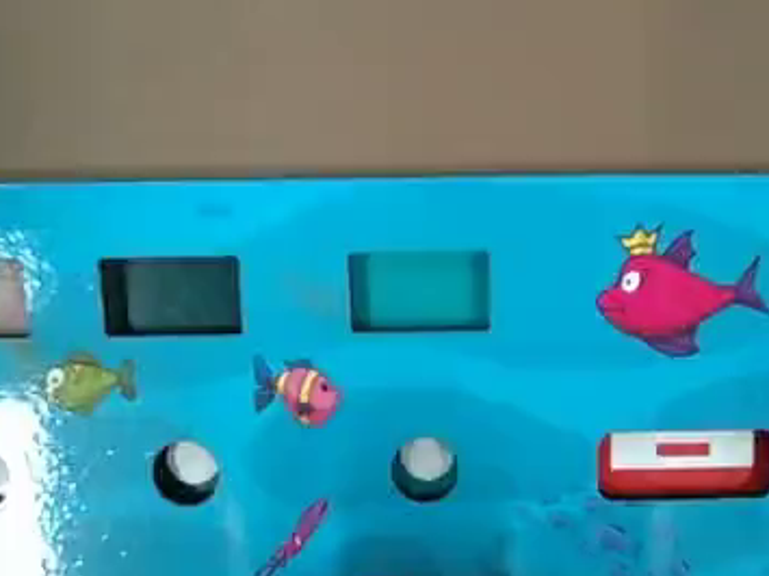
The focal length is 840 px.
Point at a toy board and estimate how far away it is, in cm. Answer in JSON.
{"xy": [98, 408], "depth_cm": 15.6}
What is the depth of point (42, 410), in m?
0.155
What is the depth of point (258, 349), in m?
0.155
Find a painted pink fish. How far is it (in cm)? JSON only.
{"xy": [657, 302], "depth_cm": 15.5}
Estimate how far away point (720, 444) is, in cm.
16.1
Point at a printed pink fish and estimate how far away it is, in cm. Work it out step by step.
Pixel: (310, 397)
Edges: (256, 388), (338, 395)
Span in pixels = √((338 - 256)² + (395 - 388)²) = 82 px
Actual span ≈ 1.5 cm
Depth = focal length · actual span / span in pixels = 840 · 1.5 / 82 = 15.4 cm
